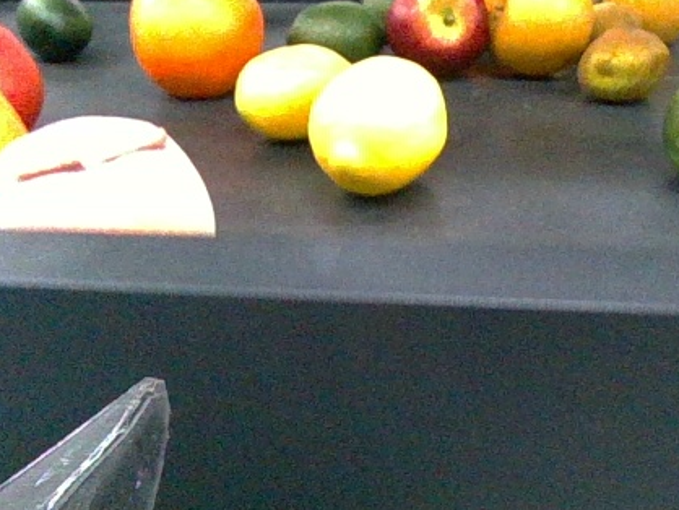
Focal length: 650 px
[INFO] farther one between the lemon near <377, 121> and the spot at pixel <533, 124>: the spot at pixel <533, 124>
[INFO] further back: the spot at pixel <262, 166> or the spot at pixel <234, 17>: the spot at pixel <234, 17>
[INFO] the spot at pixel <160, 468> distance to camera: 0.10 m
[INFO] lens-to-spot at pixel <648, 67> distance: 0.45 m
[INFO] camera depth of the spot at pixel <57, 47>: 0.59 m
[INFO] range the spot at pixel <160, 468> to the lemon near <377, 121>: 0.25 m
